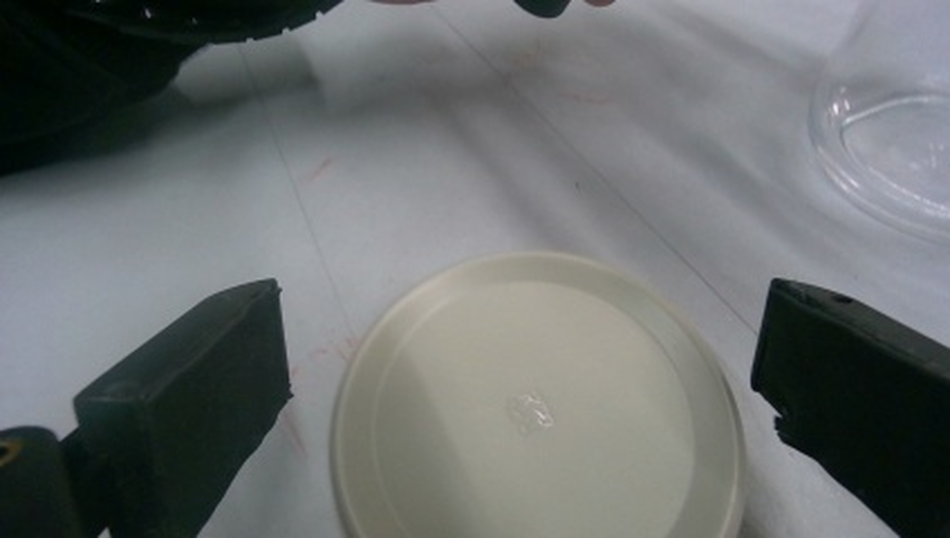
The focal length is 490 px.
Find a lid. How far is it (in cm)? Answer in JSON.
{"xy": [536, 420], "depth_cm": 11.6}
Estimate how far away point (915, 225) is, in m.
0.139
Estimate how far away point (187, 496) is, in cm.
6.1
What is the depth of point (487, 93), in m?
0.193
